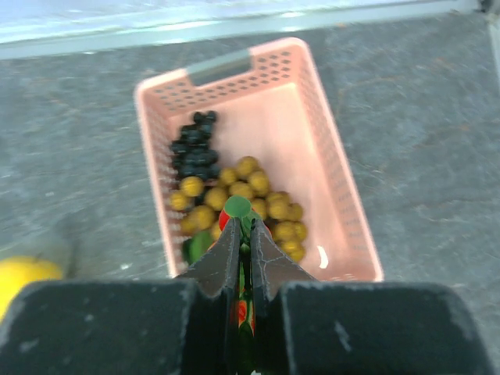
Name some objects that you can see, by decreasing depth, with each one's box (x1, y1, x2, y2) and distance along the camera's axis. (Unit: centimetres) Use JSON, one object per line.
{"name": "pink plastic basket", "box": [136, 38, 383, 281], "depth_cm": 42.9}
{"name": "yellow round fruit", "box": [180, 214, 197, 236], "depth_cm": 35.7}
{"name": "yellow round fruit", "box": [294, 222, 308, 241], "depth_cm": 35.2}
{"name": "yellow round fruit", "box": [219, 167, 238, 186], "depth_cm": 35.1}
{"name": "yellow object", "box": [287, 203, 303, 221], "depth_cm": 35.1}
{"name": "yellow round fruit", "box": [204, 187, 228, 211], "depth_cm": 34.3}
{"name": "yellow object", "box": [0, 256, 63, 321], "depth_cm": 33.9}
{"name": "yellow round fruit", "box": [236, 156, 259, 180], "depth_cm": 33.8}
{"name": "yellow round fruit", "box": [192, 205, 216, 230], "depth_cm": 33.5}
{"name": "yellow round fruit", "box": [252, 198, 267, 220], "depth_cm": 33.5}
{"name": "yellow round fruit", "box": [275, 221, 295, 241], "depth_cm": 33.0}
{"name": "yellow round fruit", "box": [229, 181, 254, 200], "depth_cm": 32.9}
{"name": "yellow round fruit", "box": [268, 198, 288, 220], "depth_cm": 32.7}
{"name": "yellow round fruit", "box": [248, 170, 270, 197], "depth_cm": 32.7}
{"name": "yellow object", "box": [170, 191, 191, 211], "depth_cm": 32.5}
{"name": "yellow round fruit", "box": [180, 176, 204, 198], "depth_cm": 32.0}

